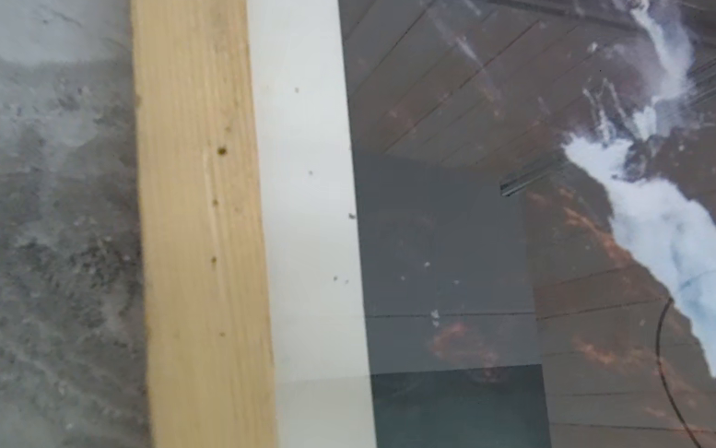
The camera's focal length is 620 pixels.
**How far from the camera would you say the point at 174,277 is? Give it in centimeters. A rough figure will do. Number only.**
10

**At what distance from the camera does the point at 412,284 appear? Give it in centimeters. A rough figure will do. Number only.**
13

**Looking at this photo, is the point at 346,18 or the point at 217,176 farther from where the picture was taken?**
point at 346,18

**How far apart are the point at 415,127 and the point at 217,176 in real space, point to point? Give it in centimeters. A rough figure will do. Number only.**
5

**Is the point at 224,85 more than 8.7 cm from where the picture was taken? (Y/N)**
Y

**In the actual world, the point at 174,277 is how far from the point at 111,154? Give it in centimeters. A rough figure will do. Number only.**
4

